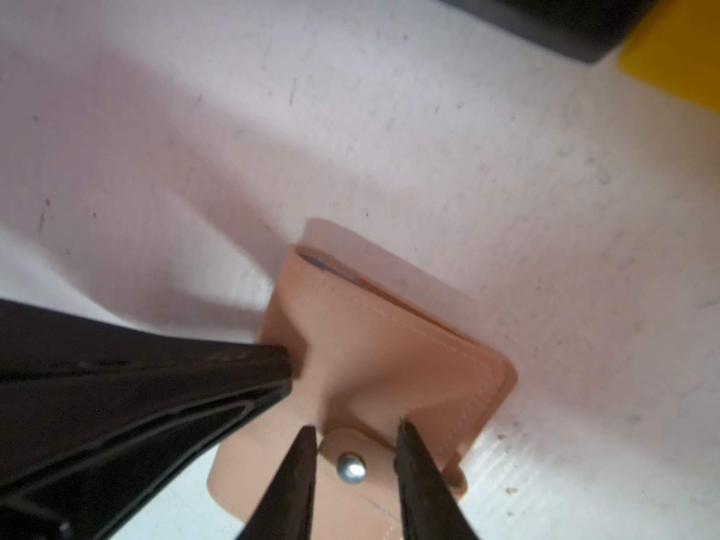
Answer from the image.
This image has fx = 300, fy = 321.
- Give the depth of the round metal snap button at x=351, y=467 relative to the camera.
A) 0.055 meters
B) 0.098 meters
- B
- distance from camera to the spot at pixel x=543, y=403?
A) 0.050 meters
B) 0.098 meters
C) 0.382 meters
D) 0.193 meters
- B
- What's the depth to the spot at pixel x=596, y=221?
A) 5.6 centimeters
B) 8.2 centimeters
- B
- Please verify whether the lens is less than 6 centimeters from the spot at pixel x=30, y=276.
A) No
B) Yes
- A
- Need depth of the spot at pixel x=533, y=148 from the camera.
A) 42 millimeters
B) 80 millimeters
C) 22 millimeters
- B
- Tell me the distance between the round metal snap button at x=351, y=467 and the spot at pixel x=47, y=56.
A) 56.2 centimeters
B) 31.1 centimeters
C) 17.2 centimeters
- C
